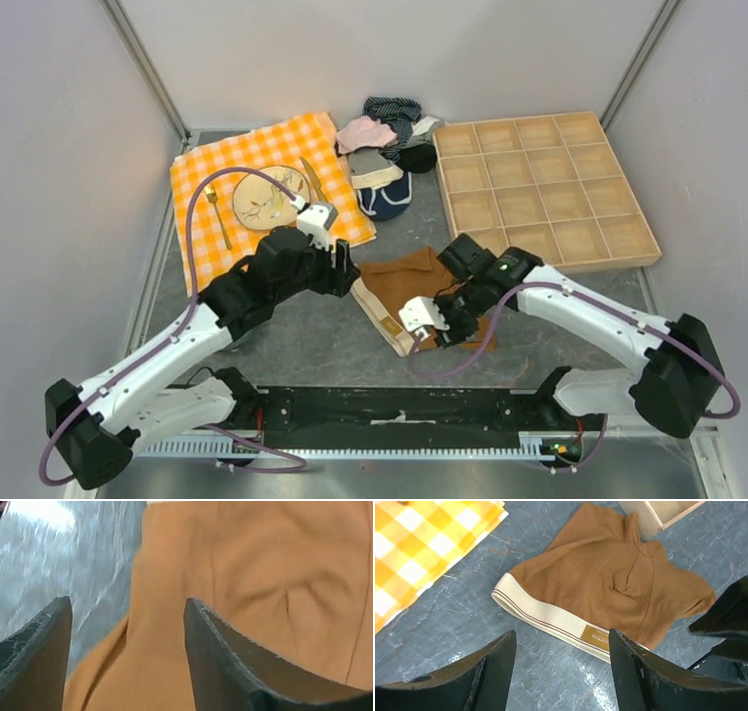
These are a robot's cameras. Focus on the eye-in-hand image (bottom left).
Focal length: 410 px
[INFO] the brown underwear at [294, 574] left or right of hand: Right
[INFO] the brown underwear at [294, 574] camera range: 24.2 cm
